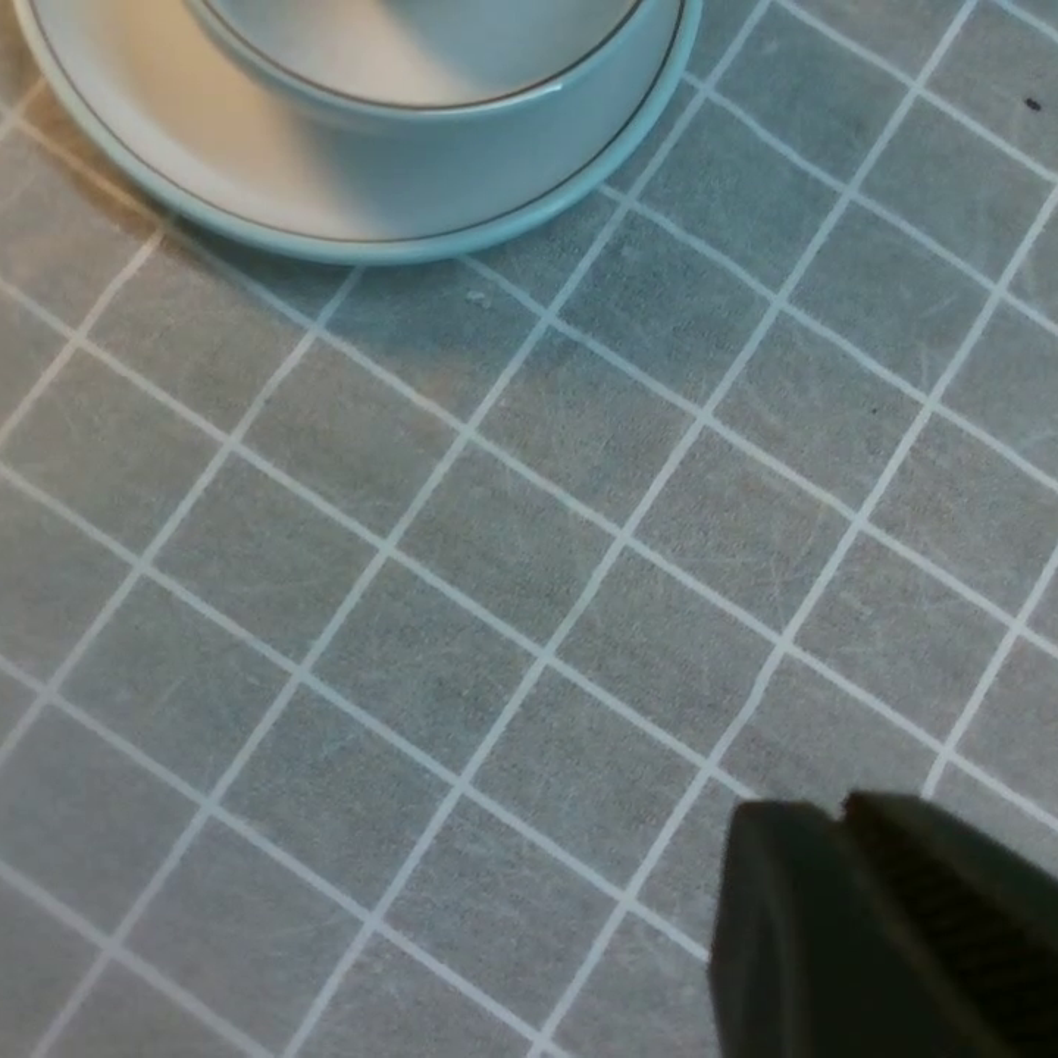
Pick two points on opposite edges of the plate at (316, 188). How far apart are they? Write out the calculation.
Actual size ≈ 14.3 cm
Edge pixels: (85, 132), (647, 132)
Size in pixels = 647 − 85 = 562 px
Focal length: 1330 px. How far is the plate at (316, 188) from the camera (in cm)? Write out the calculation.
Distance from the camera = focal length × actual size ÷ size in pixels = 1330 × 14.3 ÷ 562 = 33.8 cm
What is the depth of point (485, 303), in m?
0.35
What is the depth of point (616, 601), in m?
0.34
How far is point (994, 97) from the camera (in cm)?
37.7
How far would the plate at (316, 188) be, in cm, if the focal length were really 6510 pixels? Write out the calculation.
Distance from the camera = focal length × actual size ÷ size in pixels = 6510 × 14.3 ÷ 562 = 165.6 cm
